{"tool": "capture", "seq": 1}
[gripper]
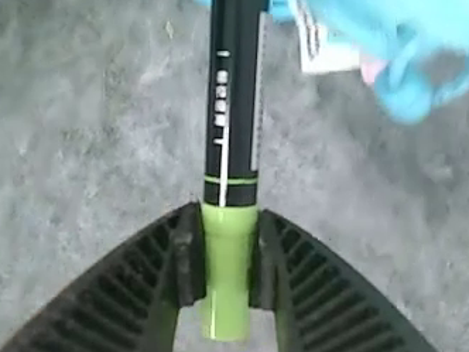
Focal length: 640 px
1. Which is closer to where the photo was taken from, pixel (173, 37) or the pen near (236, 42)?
The pen near (236, 42).
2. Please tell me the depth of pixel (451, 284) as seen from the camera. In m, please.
About 0.234 meters.
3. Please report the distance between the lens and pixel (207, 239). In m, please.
About 0.130 meters.
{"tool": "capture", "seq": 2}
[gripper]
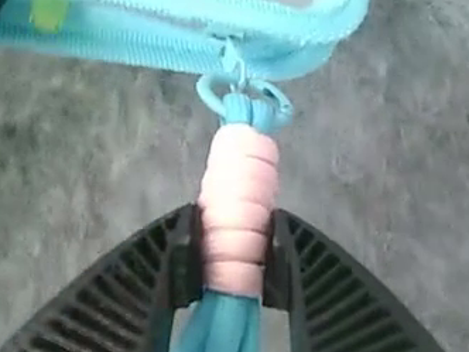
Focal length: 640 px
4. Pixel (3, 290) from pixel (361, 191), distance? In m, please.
About 0.160 meters.
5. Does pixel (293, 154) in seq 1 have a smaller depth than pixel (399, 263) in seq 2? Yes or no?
Yes.
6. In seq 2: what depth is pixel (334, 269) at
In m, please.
About 0.115 meters.
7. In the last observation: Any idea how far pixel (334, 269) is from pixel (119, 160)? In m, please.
About 0.182 meters.
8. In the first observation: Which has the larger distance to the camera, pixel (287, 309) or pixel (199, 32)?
Pixel (199, 32).
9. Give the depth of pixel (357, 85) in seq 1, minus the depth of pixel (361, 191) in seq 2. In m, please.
-0.072 meters.
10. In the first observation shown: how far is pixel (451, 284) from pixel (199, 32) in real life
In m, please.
About 0.129 meters.
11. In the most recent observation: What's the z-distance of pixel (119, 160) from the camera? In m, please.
About 0.282 meters.
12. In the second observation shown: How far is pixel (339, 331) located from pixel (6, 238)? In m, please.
About 0.217 meters.
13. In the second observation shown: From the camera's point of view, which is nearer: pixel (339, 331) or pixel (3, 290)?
Pixel (339, 331).
